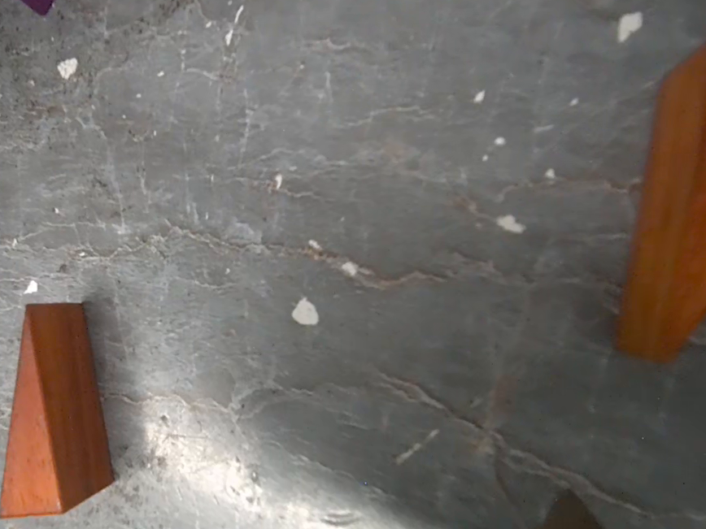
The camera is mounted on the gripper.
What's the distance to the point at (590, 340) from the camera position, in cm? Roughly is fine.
16 cm.
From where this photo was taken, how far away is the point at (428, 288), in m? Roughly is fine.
0.16 m.
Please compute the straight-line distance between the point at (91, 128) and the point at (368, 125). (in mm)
90 mm.
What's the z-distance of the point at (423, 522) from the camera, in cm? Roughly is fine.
16 cm.
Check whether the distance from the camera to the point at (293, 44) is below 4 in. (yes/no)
No.
